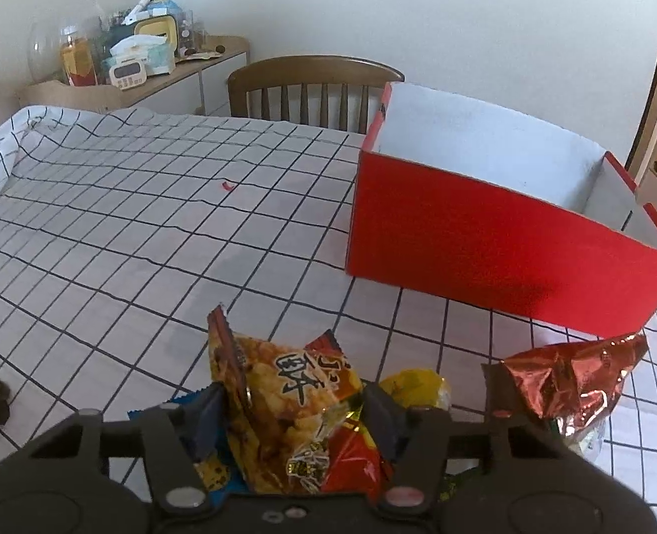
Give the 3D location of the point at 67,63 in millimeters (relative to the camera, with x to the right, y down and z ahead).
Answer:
(-518, -442, 539)

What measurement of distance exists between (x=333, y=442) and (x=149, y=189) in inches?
14.60

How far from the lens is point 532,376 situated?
14.5 centimetres

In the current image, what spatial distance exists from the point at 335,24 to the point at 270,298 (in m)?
1.01

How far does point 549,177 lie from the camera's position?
39.1 centimetres

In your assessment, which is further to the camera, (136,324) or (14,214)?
(14,214)

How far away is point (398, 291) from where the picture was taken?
292 millimetres

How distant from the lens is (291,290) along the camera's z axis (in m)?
0.28

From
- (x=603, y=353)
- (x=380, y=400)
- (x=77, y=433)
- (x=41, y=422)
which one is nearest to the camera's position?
(x=77, y=433)

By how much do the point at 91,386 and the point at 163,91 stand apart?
70.3 centimetres

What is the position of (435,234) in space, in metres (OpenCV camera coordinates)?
(0.073, -0.023, 0.248)

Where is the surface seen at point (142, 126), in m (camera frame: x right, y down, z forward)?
(-0.307, -0.248, 0.543)

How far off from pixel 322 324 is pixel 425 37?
3.313 feet

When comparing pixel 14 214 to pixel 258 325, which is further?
pixel 14 214

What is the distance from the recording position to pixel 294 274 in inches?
11.69

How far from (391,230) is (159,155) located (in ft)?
1.17

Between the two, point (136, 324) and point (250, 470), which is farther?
point (136, 324)

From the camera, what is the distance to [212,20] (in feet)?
3.22

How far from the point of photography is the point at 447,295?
28.6 cm

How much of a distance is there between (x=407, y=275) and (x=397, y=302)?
0.02 meters

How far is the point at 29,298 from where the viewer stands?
0.26 metres

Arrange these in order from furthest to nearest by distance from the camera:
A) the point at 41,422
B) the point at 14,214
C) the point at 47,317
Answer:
the point at 14,214 → the point at 47,317 → the point at 41,422

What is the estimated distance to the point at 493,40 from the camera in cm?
85.6
